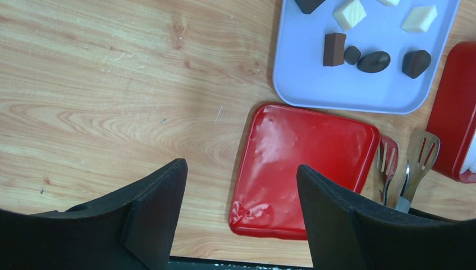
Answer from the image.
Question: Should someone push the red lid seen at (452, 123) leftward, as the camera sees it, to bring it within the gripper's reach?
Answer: yes

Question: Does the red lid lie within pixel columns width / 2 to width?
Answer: yes

